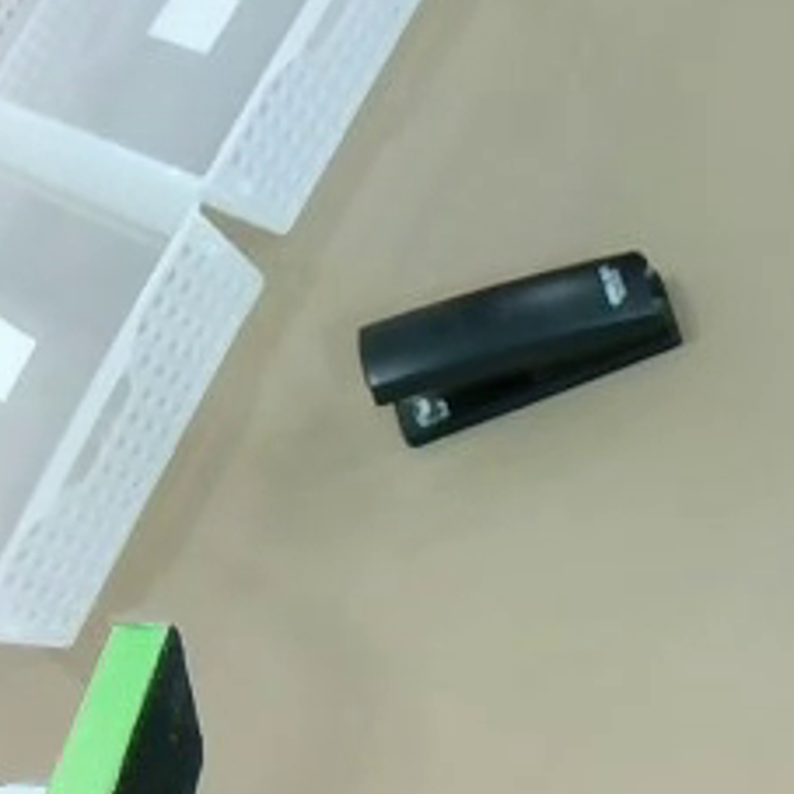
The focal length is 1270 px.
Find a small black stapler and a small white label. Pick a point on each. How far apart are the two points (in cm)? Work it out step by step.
Small black stapler: at (459, 362), depth ≈ 46.4 cm
Small white label: at (197, 12), depth ≈ 65.9 cm
Offset in the image plane ≈ 23.1 cm
Depth offset = 65.9 − 46.4 = 19.5 cm
Total distance = √(offset in the image plane² + depth offset²) = √(23.1² + 19.5²) = 30.2 cm
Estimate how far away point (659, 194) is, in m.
0.52
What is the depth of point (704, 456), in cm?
46.6
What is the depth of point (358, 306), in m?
0.55
